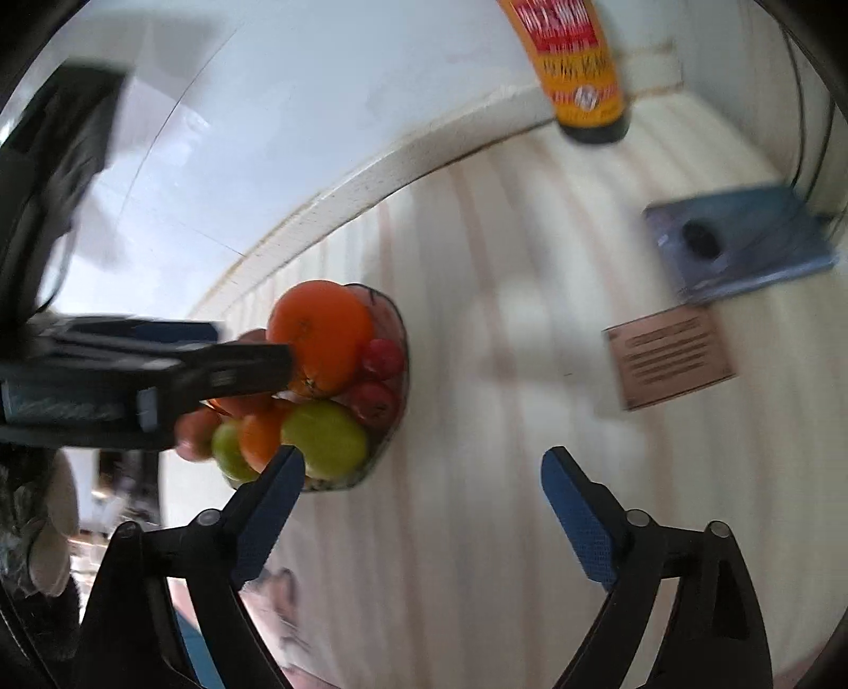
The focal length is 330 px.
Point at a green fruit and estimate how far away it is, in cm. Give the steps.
Pixel: (322, 429)
Opposite edges: (299, 405), (351, 472)
Span in the image = sqrt((351 - 299)^2 + (472 - 405)^2) = 85 px
Real span: about 5.1 cm
Distance = focal length * real span / span in the image = 330 * 5.1 / 85 = 19.8 cm
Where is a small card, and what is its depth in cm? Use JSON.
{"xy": [669, 355], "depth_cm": 14.0}
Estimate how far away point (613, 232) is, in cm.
17.2
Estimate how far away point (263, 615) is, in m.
0.243
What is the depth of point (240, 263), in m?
0.356
